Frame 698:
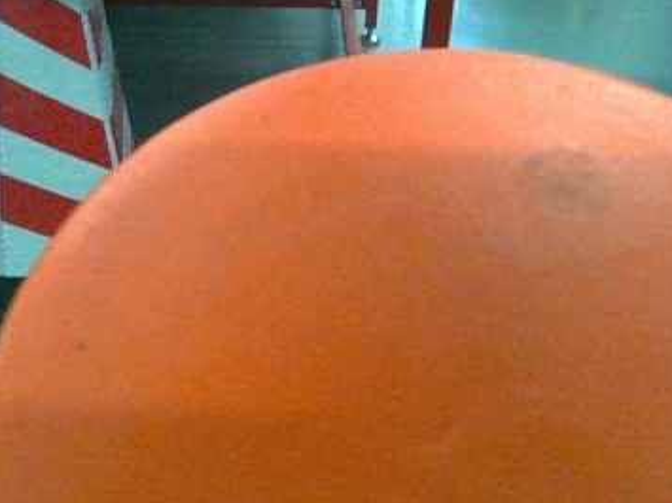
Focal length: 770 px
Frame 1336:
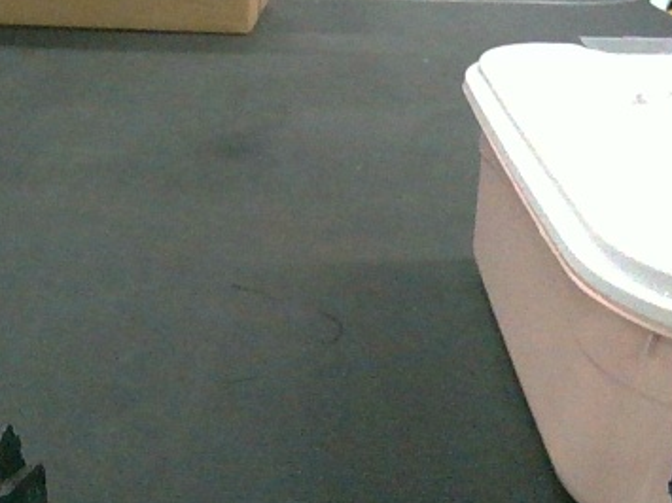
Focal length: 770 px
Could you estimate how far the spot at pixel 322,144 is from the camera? approx. 80.4 cm
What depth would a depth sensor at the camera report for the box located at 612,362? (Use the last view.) approx. 31.1 cm
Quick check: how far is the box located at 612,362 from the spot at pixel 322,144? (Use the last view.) approx. 53.2 cm
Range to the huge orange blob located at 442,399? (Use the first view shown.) approx. 6.9 cm
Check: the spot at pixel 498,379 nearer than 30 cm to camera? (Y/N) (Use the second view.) N
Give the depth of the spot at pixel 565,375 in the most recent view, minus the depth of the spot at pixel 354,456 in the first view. 28.9 cm
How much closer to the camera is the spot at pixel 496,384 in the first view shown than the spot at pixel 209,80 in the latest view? 92.9 cm
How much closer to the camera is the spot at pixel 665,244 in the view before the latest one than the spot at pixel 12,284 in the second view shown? 45.2 cm
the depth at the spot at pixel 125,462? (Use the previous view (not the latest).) approx. 6.8 cm
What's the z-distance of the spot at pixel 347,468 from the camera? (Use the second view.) approx. 39.4 cm
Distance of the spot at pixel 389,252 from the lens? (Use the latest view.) approx. 60.1 cm
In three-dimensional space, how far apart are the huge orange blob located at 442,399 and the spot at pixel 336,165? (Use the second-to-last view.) approx. 3.0 cm
